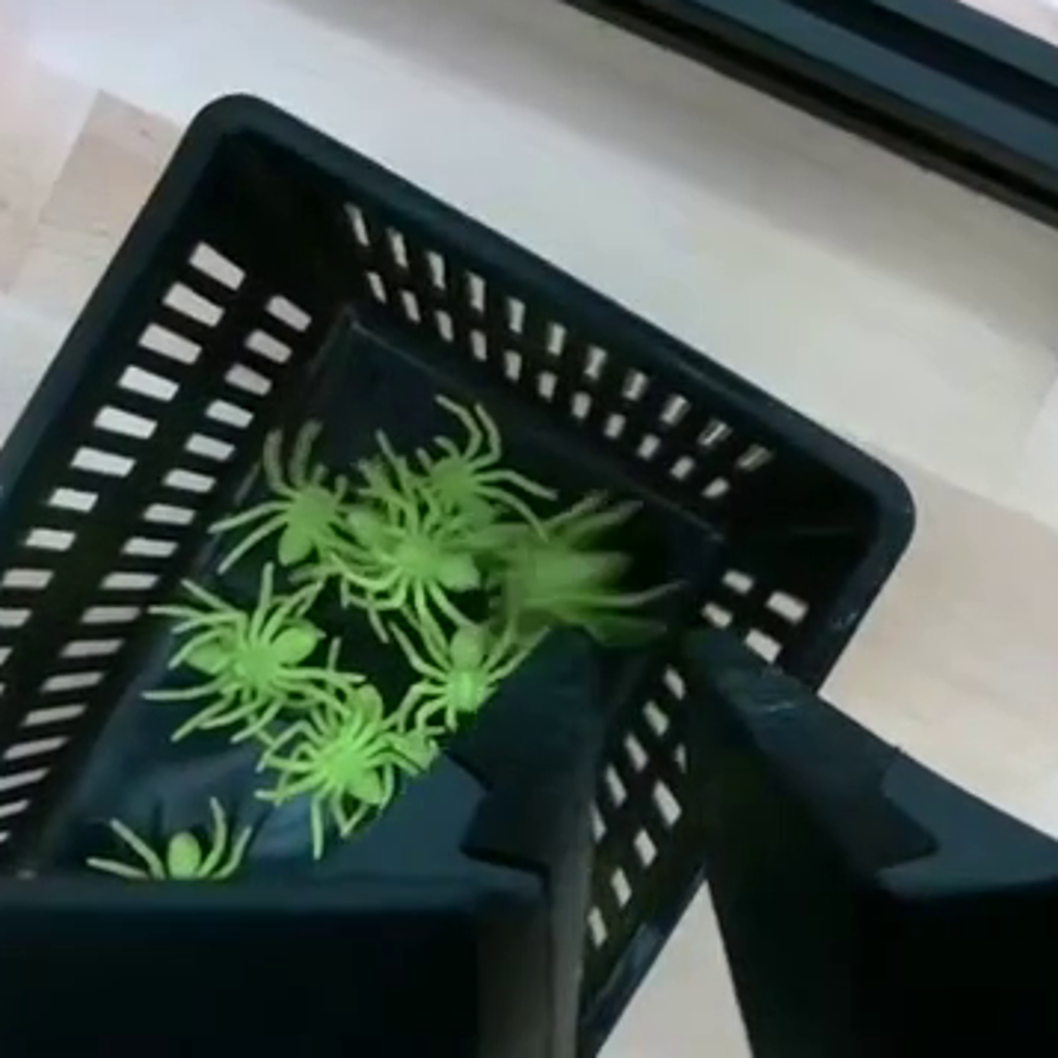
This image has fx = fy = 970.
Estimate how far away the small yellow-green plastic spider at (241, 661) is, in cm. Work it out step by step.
True size: about 2.6 cm
Opposite edges: (209, 593), (270, 722)
Size in the image = sqrt((270 - 209)^2 + (722 - 593)^2) = 143 px
Depth = focal length * true size / size in the image = 970 * 2.6 / 143 = 17.6 cm
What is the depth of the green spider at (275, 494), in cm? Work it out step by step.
True size: about 2.3 cm
Opposite edges: (263, 441), (291, 563)
Size in the image = sqrt((291 - 263)^2 + (563 - 441)^2) = 125 px
Depth = focal length * true size / size in the image = 970 * 2.3 / 125 = 17.8 cm
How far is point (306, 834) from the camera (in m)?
0.17
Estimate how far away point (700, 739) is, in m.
0.10
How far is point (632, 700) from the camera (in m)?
0.18
